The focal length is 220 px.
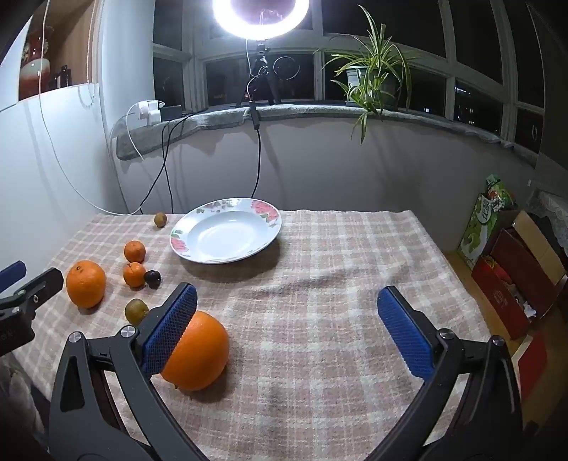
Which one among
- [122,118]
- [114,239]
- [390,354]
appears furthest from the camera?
[122,118]

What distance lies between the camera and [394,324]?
85 millimetres

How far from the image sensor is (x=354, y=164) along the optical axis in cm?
51.5

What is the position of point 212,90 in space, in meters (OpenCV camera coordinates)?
(-0.445, -0.812, 1.100)

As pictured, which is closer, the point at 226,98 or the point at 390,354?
the point at 390,354

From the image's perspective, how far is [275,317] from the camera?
22.5cm

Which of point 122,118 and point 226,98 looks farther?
point 226,98

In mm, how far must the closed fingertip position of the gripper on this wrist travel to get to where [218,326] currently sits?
86

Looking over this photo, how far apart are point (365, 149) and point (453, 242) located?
50.0 cm

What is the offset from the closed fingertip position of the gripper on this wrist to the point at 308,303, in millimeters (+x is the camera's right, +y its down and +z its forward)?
(25, 56, 112)

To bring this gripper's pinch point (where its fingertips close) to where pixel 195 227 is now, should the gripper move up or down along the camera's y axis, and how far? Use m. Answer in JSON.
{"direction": "up", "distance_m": 0.031}

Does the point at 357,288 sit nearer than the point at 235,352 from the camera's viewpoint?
No

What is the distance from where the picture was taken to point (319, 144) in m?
0.494

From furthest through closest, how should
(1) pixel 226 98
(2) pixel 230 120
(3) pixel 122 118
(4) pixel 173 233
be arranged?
(1) pixel 226 98
(3) pixel 122 118
(2) pixel 230 120
(4) pixel 173 233

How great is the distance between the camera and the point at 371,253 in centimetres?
31.0

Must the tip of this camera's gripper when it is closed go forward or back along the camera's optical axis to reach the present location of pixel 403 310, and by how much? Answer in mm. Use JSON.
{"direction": "back", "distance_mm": 49}

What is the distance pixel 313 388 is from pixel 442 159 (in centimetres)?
62.3

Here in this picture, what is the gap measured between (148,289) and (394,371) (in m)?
0.319

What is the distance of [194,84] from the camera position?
0.998 m

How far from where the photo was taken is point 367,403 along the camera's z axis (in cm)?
13.3

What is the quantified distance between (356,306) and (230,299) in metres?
0.148

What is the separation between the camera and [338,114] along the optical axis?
45.0 centimetres

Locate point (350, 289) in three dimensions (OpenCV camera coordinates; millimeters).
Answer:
(80, 81, 253)

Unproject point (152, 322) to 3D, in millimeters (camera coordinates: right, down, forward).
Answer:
(-54, 40, 70)

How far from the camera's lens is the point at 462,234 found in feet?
1.973

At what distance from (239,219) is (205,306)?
0.181 m

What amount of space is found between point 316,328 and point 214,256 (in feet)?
0.593
